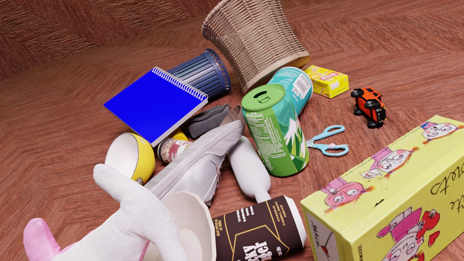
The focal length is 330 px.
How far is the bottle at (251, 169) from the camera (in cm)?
56.7
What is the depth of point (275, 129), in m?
0.522
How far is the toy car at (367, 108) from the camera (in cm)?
64.0
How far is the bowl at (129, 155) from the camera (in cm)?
68.7
